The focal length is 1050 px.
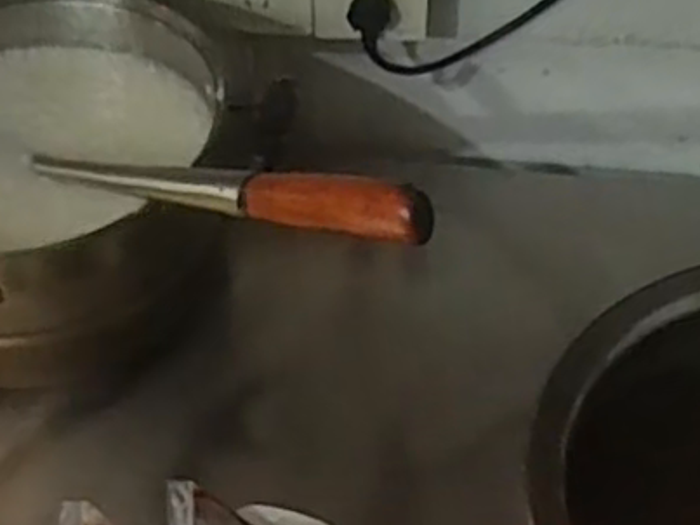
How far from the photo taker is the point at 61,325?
0.68m

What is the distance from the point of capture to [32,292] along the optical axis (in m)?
0.67

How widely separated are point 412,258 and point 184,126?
314mm

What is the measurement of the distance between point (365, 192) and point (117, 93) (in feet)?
1.15

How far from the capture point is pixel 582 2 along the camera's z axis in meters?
0.84

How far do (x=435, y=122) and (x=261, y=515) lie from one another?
1.427 feet

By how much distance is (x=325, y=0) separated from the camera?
80.8 centimetres

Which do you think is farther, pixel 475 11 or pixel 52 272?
pixel 475 11

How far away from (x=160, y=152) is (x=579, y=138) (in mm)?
373

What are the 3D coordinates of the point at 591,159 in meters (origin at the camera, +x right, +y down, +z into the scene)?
(0.200, -0.085, 0.915)

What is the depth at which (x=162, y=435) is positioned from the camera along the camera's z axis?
71.0cm

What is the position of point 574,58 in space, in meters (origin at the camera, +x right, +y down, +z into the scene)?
(0.175, -0.159, 0.868)

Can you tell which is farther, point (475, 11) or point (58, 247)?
point (475, 11)

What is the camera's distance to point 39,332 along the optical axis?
0.67 m

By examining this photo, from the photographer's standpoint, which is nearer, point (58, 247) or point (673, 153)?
point (58, 247)

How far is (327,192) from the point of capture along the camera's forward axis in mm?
481

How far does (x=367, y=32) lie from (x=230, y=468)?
0.34 meters

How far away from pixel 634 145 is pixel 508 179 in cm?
11.1

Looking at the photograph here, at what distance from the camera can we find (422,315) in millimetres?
997

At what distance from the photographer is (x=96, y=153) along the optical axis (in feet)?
2.34

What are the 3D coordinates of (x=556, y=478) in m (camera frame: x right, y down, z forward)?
(0.095, 0.100, 0.490)
